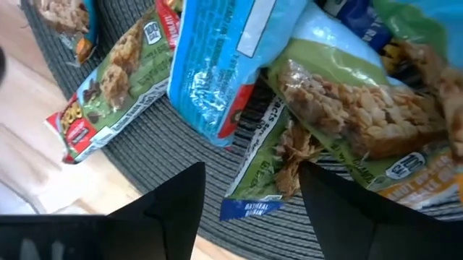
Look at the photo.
* **the blue bar seen at (216, 68) camera range:** 3 inches
* **the blue bar seen at (216, 68) left or right of hand:** left
